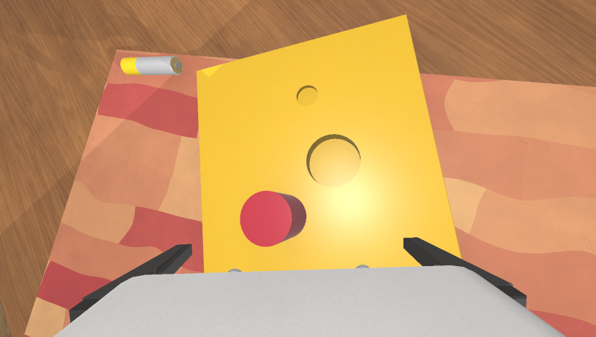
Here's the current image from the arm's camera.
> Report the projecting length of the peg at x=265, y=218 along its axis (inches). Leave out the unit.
1.7
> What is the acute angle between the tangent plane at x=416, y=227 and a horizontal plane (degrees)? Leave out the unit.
0
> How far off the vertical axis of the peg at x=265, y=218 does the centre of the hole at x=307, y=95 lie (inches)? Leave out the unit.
4.0
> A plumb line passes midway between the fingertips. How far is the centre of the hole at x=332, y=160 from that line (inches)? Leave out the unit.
2.2
